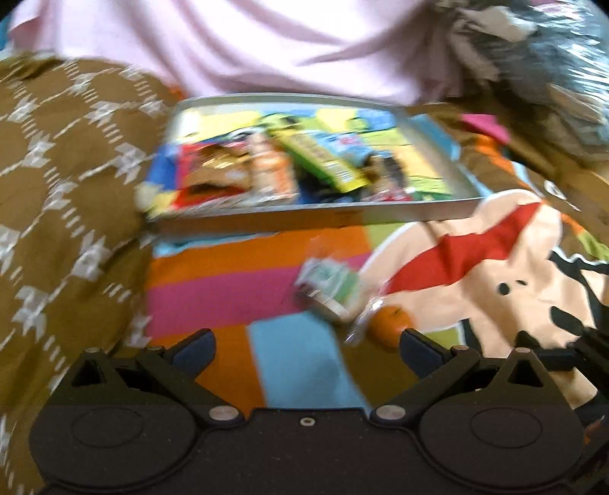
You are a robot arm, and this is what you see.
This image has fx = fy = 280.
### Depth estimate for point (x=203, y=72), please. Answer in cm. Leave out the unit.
36.6

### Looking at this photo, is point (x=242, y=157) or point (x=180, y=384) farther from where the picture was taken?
point (x=242, y=157)

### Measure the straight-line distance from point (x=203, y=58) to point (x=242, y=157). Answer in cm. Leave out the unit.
25.8

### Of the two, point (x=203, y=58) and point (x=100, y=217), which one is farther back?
point (x=203, y=58)

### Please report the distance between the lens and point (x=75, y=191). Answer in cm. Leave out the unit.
16.7

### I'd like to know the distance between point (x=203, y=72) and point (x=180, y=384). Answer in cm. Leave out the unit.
47.1

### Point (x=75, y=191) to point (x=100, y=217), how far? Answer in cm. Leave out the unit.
3.5

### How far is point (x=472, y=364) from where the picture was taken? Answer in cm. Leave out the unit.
7.9

